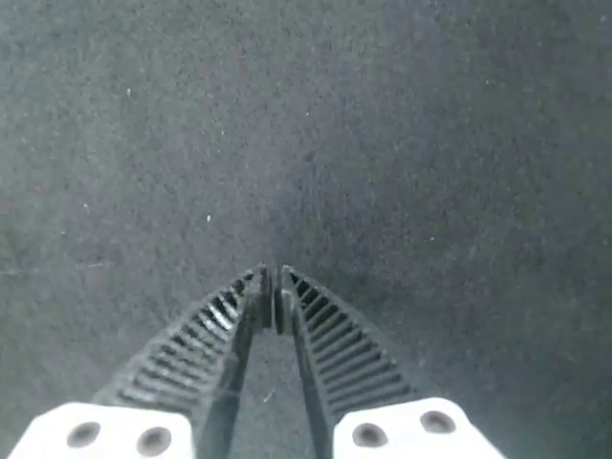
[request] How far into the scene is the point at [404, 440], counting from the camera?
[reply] ~0.072 m
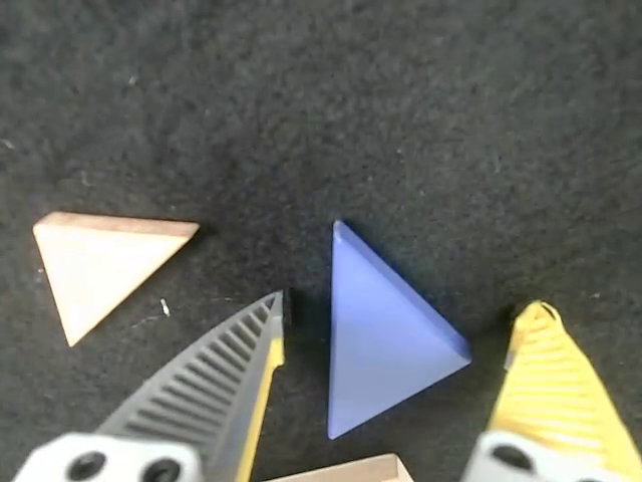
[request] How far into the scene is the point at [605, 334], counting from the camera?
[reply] ~0.106 m
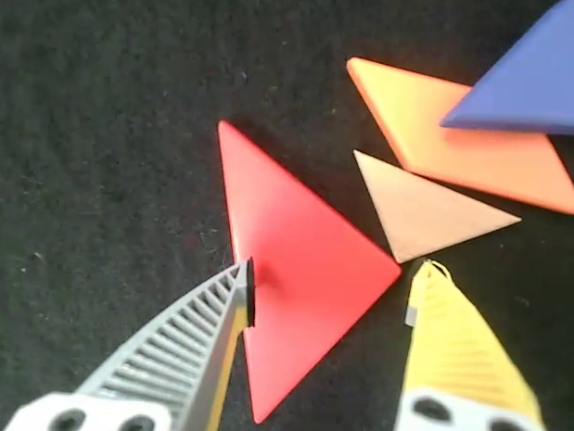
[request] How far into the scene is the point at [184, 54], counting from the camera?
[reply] ~0.125 m
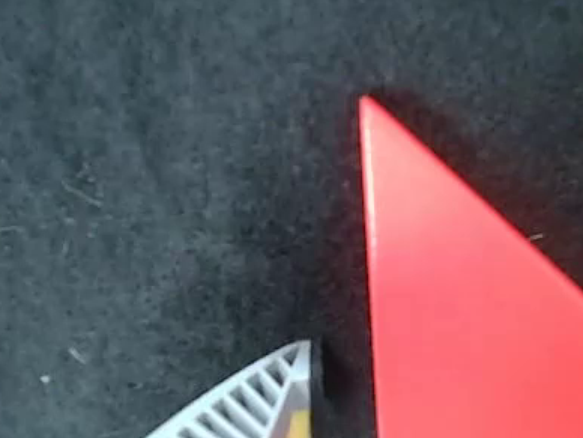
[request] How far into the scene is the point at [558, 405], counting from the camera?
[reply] ~0.102 m
